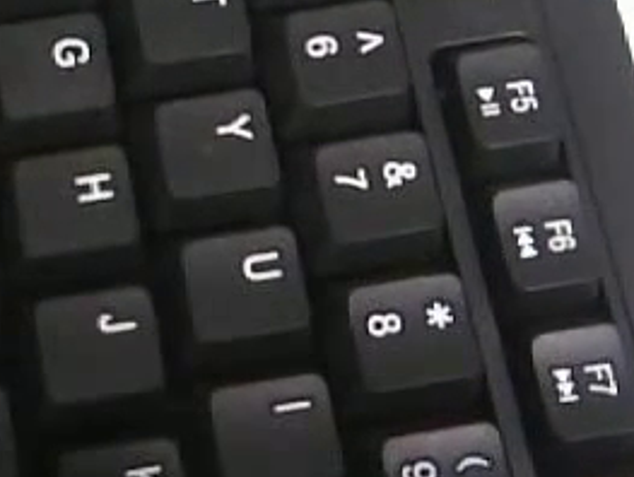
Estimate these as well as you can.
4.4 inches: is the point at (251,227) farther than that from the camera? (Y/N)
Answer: Y
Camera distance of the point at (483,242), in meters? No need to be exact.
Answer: 0.15 meters
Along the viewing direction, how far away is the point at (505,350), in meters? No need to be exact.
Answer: 0.15 meters
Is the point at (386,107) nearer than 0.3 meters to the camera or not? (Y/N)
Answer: Y
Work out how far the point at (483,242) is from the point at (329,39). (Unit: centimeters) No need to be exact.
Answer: 3 centimeters
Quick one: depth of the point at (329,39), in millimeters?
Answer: 157 millimeters
